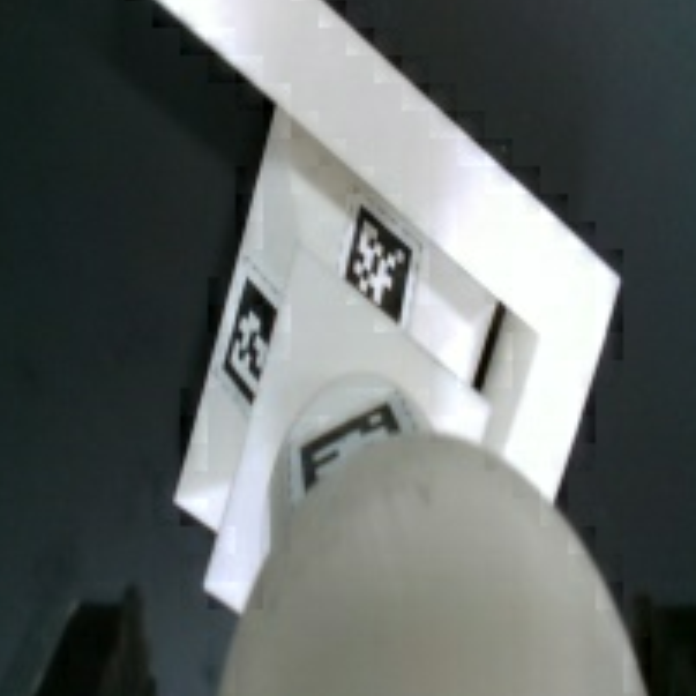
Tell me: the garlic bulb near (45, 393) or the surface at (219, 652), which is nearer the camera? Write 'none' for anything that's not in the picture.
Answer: none
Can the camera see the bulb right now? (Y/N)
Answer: Y
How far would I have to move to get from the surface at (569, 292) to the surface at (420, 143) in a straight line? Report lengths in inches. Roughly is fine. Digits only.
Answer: 2
